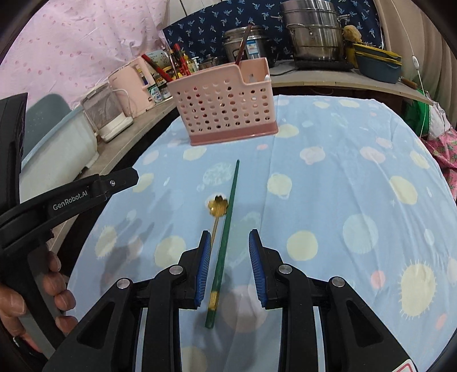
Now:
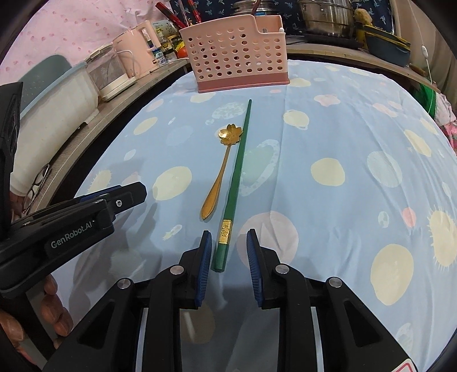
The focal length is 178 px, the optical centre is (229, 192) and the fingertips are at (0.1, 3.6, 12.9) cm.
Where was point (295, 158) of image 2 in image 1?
[274, 233]
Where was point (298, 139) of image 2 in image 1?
[278, 211]
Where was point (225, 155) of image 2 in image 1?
[214, 228]
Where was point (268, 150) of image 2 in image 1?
[250, 224]
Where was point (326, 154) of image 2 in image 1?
[303, 226]
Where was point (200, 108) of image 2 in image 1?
[192, 167]
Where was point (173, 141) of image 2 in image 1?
[168, 206]
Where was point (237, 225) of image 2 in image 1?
[222, 295]
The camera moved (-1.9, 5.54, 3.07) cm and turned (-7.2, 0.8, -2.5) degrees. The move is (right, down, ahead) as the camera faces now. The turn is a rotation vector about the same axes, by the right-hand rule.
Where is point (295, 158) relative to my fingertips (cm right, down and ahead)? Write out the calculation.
Same point in image 1: (274, 233)
Lens distortion: small
With the camera's turn undone = (274, 233) rotated by (7.2, -0.8, 2.5) degrees = (269, 212)
Parallax in y = 212 - 158 = 54 px
Pixels from centre = 212 - 192 = 20 px
Depth = (focal length * move down - pixels from centre * move ahead) / parallax = (178 * 5.54 - 20 * 3.07) / 54 = (986.12 - 61.4) / 54 = 924.72 / 54 = 17.1 cm
Right of the camera ~ 6.7 cm
Down from the camera ~ -3.4 cm
From the fingertips = (right, down, depth) - fingertips = (6.7, -3.4, 17.1) - (0.1, 3.6, 12.9) = (6.6, -7.0, 4.2) cm
Between the fingers? no
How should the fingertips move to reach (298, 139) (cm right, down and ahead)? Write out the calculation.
Same point in image 1: (278, 211)
Lens distortion: too large to triangulate
Estimated depth ~ 17.5 cm
Right of the camera ~ 7.4 cm
Down from the camera ~ -5.6 cm
From the fingertips = (right, down, depth) - fingertips = (7.4, -5.6, 17.5) - (0.1, 3.6, 12.9) = (7.3, -9.2, 4.6) cm
Between the fingers? no
